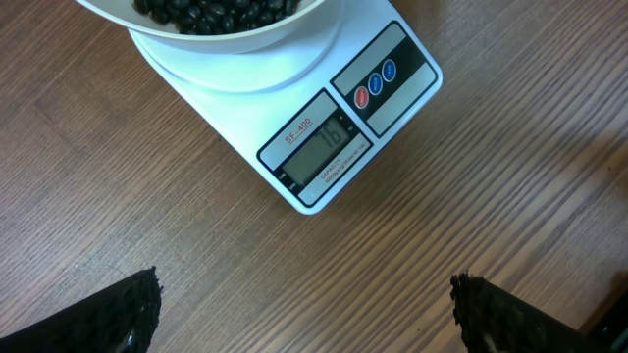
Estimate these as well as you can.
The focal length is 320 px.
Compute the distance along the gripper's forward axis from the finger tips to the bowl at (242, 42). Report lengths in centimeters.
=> 8.6 cm.
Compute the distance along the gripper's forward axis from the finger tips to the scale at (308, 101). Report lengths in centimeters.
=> 15.1 cm.
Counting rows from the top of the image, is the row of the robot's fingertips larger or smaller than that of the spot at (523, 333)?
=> The row number is smaller for the robot's fingertips.
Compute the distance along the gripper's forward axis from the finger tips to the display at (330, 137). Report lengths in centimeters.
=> 14.6 cm.
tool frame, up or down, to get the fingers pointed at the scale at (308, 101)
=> It's up in the gripper's frame.
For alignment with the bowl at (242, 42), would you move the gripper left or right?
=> From what I can see, left.
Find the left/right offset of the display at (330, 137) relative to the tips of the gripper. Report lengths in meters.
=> I'd say 0.011 m right.
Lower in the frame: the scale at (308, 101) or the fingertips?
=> The fingertips are lower in the frame.
